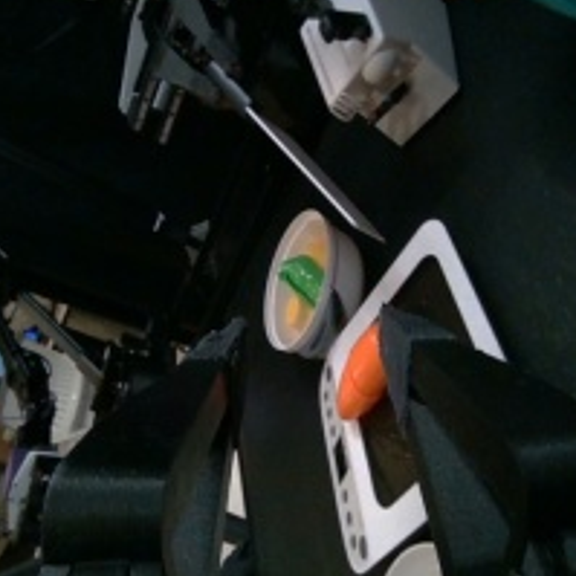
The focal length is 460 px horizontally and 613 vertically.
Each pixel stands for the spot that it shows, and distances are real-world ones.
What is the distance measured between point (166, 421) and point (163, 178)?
80.9 centimetres

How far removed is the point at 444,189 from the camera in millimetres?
396

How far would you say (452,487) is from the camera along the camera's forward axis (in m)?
0.110

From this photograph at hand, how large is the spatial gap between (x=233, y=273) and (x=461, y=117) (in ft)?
1.425

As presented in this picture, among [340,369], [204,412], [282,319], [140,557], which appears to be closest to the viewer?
[140,557]

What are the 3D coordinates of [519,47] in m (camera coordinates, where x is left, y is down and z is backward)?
(-0.185, -0.144, -0.361)

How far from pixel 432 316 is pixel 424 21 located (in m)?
0.205

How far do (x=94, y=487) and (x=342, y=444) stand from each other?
359mm

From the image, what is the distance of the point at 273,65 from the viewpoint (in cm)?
60.9

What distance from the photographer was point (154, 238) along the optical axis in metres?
0.910

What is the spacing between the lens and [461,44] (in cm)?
41.9

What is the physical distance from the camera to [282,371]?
1.837 ft

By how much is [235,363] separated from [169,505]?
55 mm

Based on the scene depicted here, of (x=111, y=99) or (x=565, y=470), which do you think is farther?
(x=111, y=99)

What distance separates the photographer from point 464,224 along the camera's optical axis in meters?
0.368

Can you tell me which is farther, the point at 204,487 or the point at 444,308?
the point at 444,308

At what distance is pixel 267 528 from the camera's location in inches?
20.10

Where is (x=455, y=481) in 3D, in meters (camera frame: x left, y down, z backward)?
(-0.041, 0.036, -0.111)

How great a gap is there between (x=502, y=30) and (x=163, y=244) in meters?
0.697

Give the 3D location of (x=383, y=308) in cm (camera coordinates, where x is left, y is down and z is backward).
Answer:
(-3.0, 0.5, -14.6)

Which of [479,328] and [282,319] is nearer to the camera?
[479,328]

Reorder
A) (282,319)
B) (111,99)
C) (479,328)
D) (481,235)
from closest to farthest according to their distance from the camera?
(479,328) < (481,235) < (282,319) < (111,99)

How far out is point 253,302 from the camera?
0.678 m
